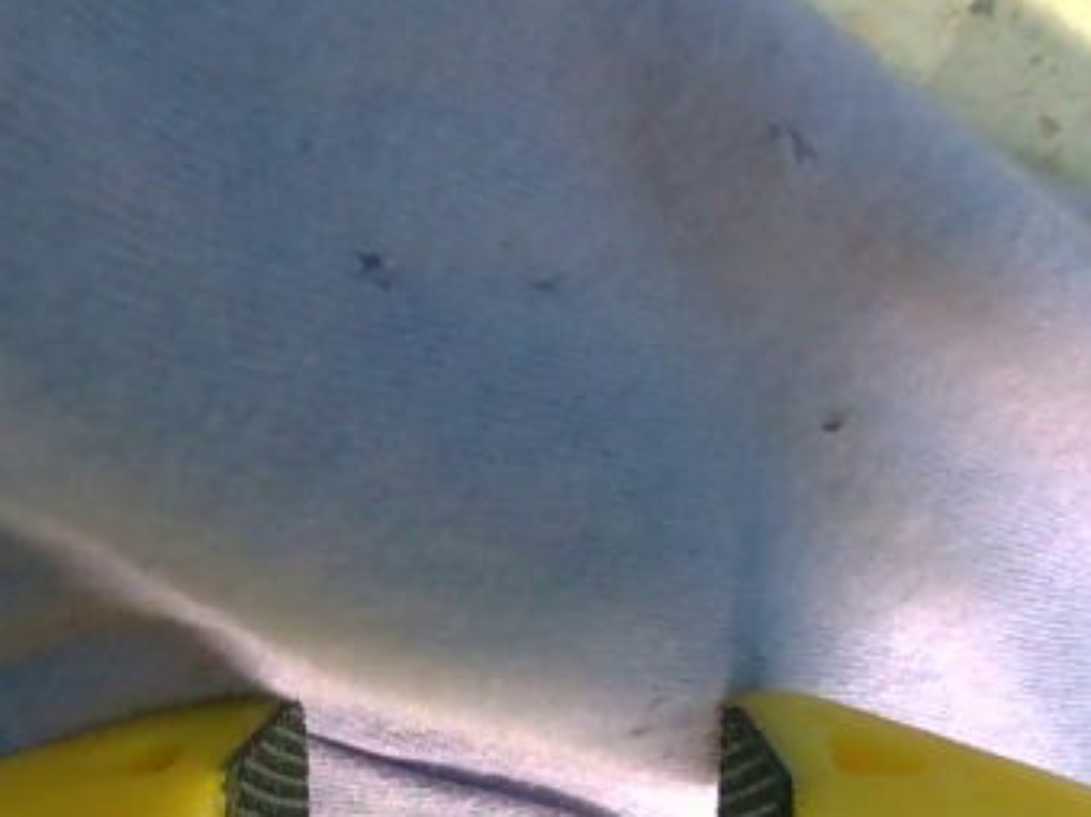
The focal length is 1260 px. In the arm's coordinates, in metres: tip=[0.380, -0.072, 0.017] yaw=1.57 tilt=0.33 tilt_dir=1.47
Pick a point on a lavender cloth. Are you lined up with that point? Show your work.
Lavender cloth: at (259, 165)
Spot straight below the gripper: (497, 744)
Offset right in the image ≈ -0.013 m
Offset up in the image ≈ 0.048 m
Image right, in the arm's axes = (cos(yaw), sin(yaw)) = (cos(1.57), sin(1.57)) = (0.001, 1.000)
Image up, in the arm's axes = (-sin(yaw), cos(yaw)) = (-1.000, 0.001)
Move = offset right * image right + offset up * image up = -0.013 * (0.001, 1.000) + 0.048 * (-1.000, 0.001) = (-0.048, -0.013) m
Target = tip + move = (0.380, -0.072) + (-0.048, -0.013) = (0.332, -0.085) m
Length of the move = sqrt((-0.048)^2 + (-0.013)^2) = 0.050 m
Lined up (within 0.02 m)? 0.050 >= 0.02, so no
